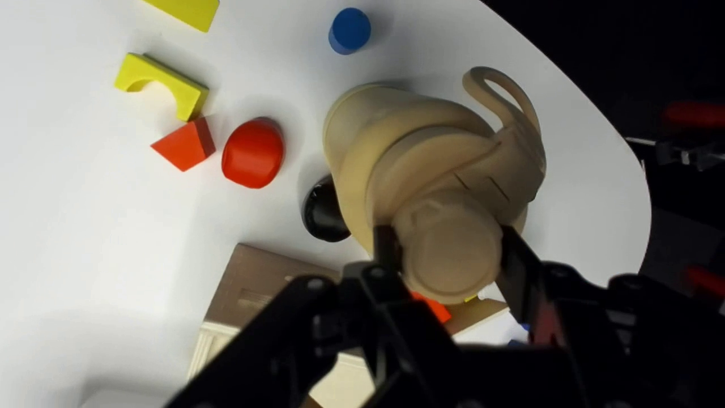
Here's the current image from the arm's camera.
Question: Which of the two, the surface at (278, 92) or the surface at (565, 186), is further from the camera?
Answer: The surface at (565, 186)

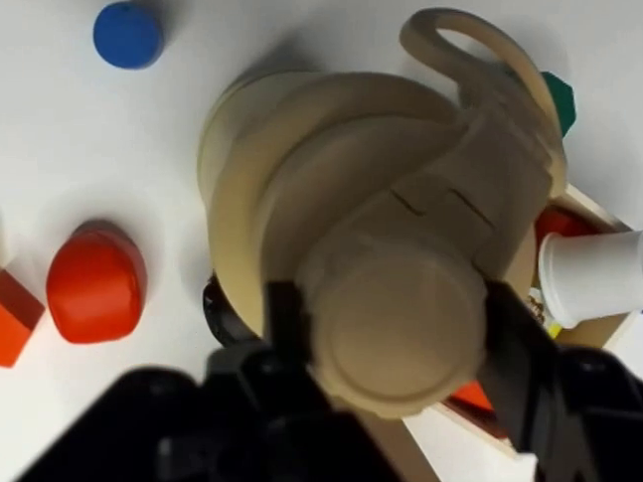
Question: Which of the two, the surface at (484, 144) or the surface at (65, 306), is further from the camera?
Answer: The surface at (65, 306)

